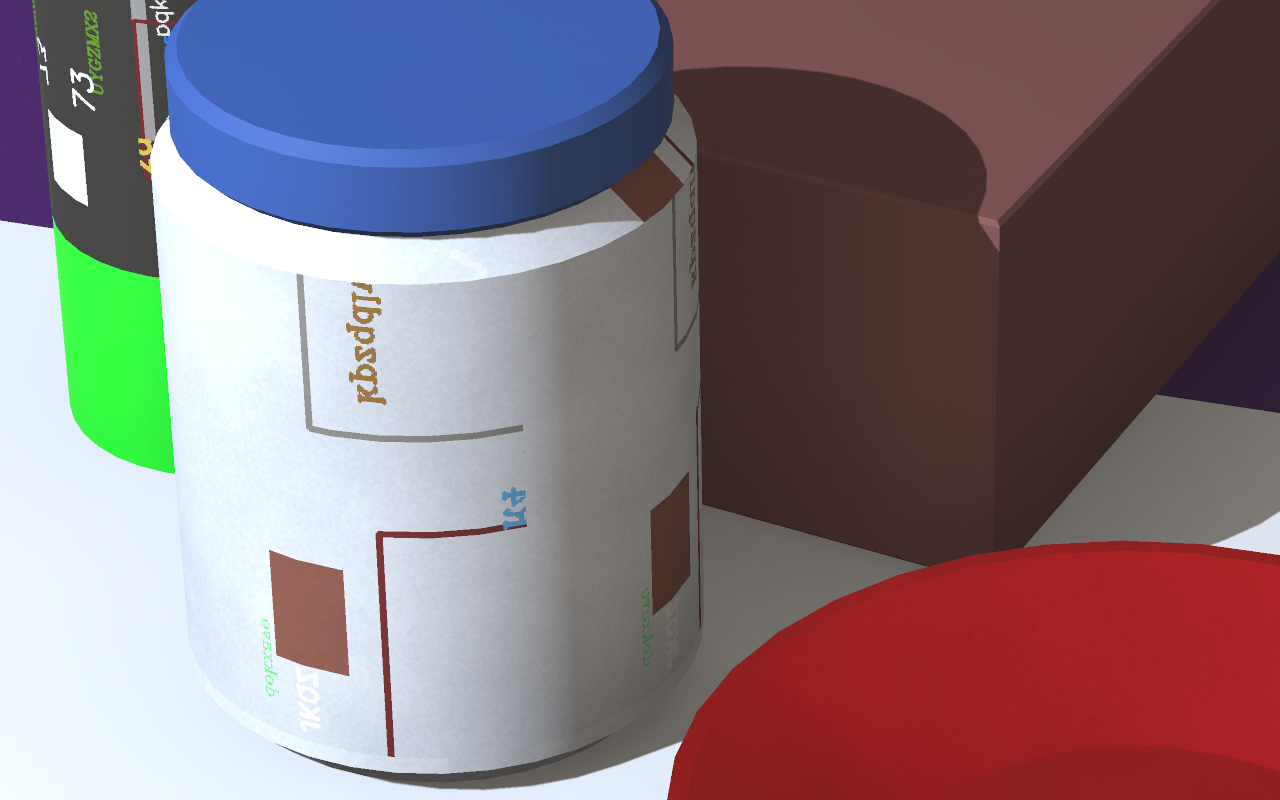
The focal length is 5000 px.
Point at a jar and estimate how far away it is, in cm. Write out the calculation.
Location: (433, 373)
Endpoints: (169, 393), (699, 385)
Size in the image = √((699 - 169)² + (393 - 385)²) = 530 px
Actual size ≈ 8.4 cm
Depth = focal length × actual size / size in the image = 5000 × 8.4 / 530 = 79.2 cm
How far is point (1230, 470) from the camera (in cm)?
87.5
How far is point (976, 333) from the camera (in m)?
0.821
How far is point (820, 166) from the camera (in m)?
0.826
